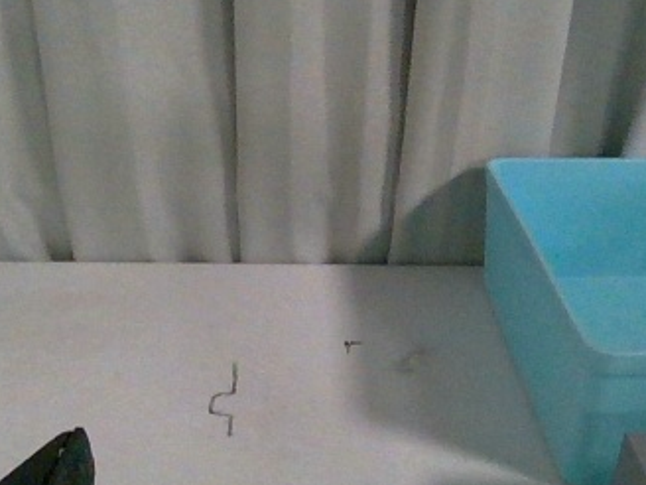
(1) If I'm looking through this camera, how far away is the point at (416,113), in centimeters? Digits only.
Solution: 55.7
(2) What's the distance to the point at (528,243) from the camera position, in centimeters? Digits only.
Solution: 47.3
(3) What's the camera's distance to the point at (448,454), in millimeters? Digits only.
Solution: 456
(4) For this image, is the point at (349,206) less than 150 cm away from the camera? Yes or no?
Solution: yes
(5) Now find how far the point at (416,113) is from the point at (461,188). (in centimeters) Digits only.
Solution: 7.4
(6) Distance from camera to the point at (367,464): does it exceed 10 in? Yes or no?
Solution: yes
